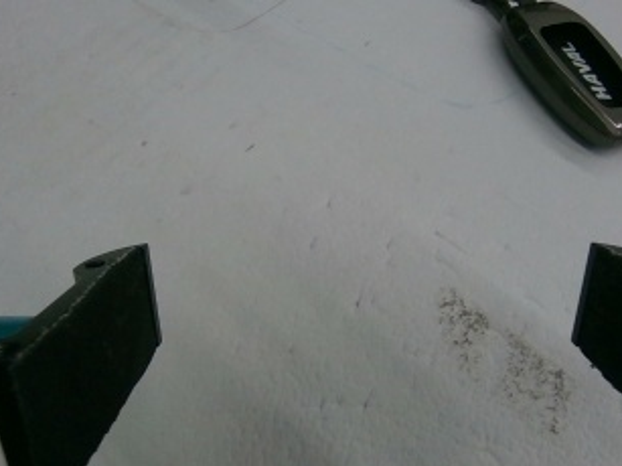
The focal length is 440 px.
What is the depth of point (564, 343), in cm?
14.8
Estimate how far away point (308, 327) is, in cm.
14.7
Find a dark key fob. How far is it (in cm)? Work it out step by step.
Position in the image: (572, 67)
Endpoints: (533, 89), (601, 35)
Apparent span = sqrt((601 - 533)^2 + (89 - 35)^2) = 87 px
Physical span ≈ 4.1 cm
Depth = focal length * physical span / apparent span = 440 * 4.1 / 87 = 20.7 cm
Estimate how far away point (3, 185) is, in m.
0.170
